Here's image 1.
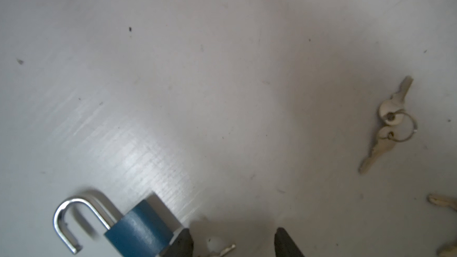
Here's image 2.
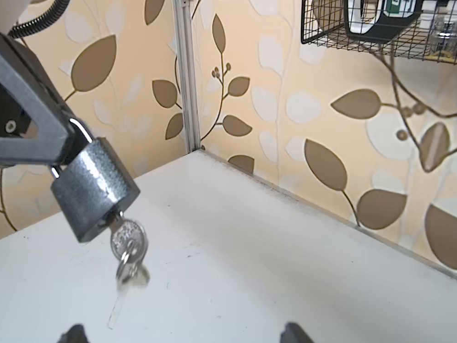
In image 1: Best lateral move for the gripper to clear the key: left.
